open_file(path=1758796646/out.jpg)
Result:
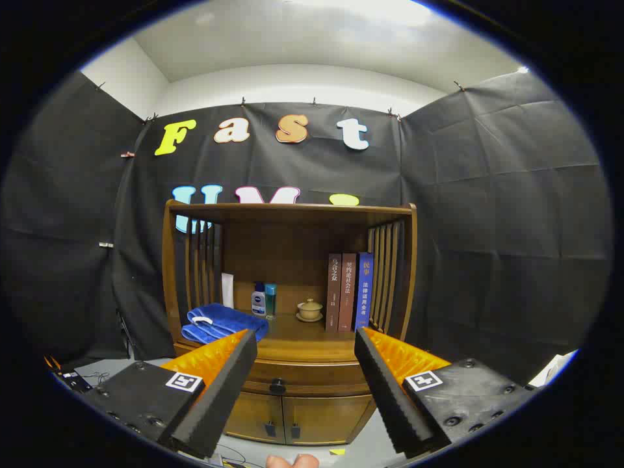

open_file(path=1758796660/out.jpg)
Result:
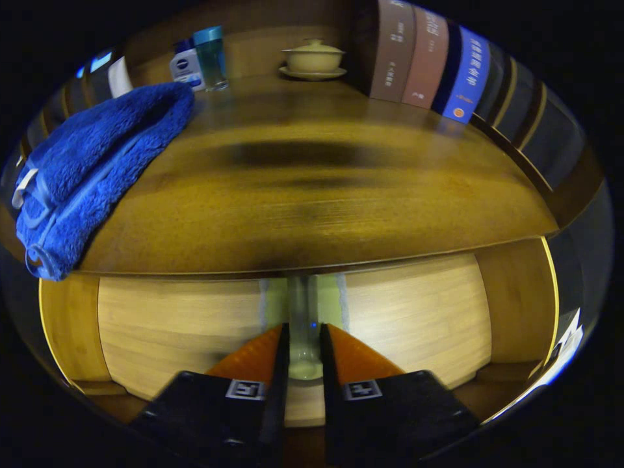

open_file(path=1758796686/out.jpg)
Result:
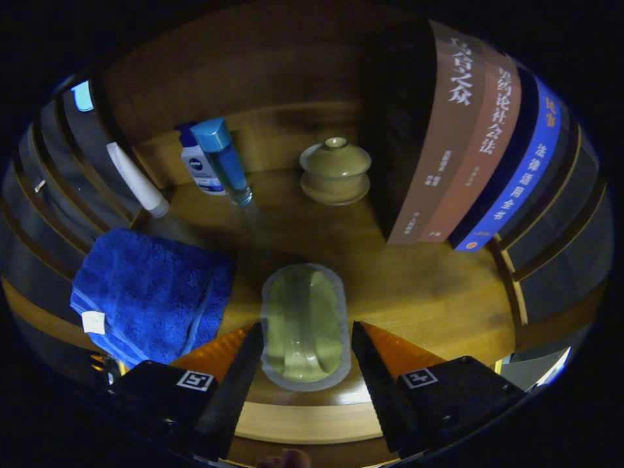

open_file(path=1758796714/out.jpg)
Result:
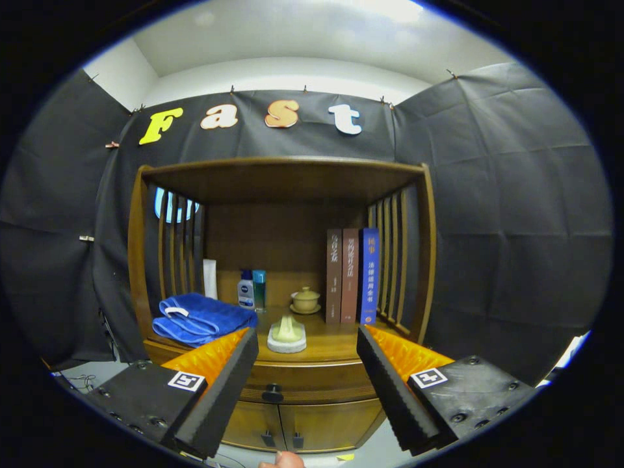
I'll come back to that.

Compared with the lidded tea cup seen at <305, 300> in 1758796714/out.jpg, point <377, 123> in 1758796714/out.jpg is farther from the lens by 0.584 meters.
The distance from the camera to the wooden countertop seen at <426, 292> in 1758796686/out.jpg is 0.187 meters.
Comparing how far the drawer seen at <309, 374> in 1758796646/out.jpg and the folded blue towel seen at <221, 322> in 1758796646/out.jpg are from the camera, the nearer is the drawer.
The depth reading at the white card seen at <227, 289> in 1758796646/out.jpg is 0.650 meters.
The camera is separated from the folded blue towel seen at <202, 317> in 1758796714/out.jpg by 0.344 meters.
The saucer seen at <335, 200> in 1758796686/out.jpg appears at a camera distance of 0.249 meters.
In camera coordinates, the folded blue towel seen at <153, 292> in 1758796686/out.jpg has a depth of 0.142 meters.
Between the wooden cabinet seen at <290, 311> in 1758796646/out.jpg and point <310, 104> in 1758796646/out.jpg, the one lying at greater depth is point <310, 104> in 1758796646/out.jpg.
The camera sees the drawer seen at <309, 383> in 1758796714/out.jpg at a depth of 0.288 meters.
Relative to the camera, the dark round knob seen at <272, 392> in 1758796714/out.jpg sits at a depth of 0.256 meters.
